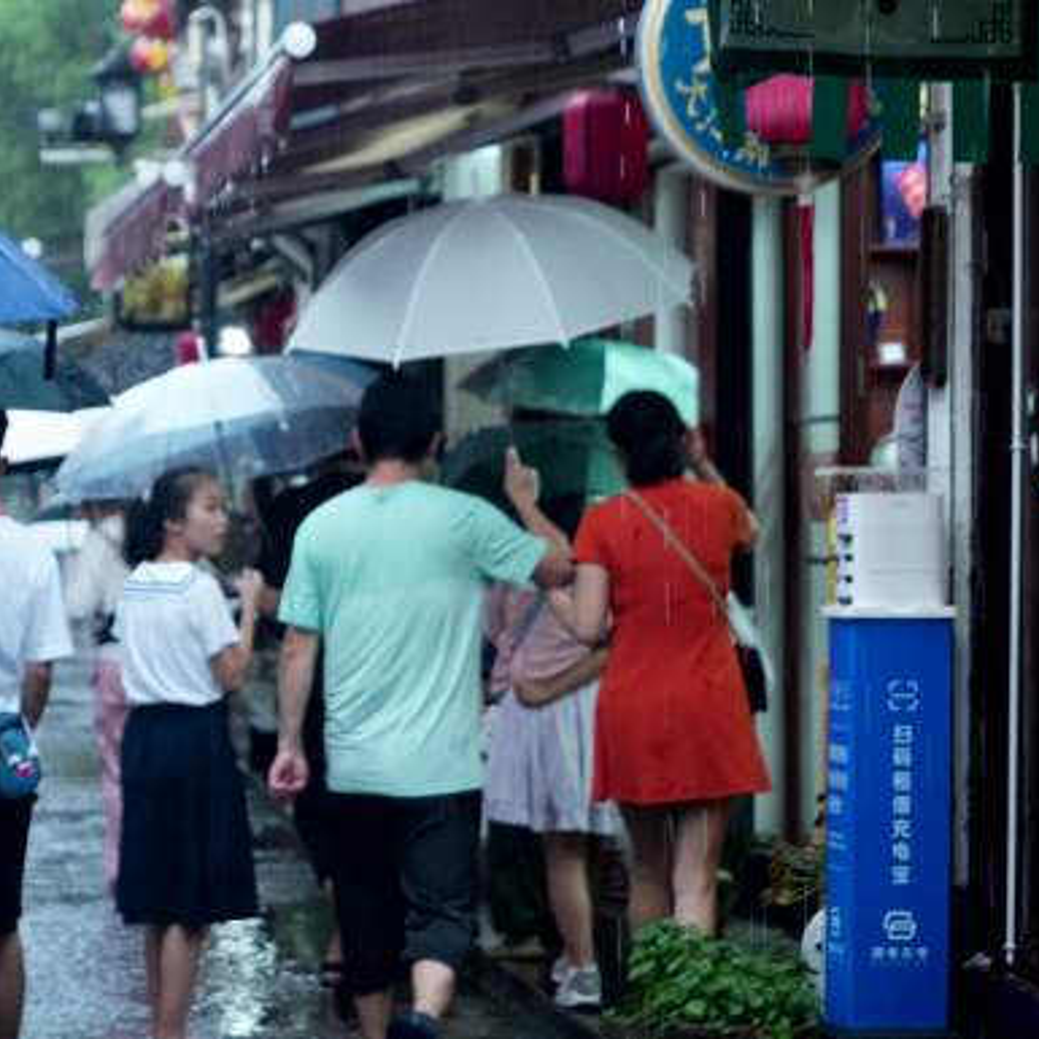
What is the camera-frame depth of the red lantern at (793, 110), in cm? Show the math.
Edge pixels: (745, 115), (867, 115)
Real span parallel to the image plane ≈ 33.2 cm
Span in the image = 867 − 745 = 122 px
Focal length ≈ 3010 px
Distance = focal length × real span ÷ span in the image = 3010 × 33.2 ÷ 122 = 819.1 cm
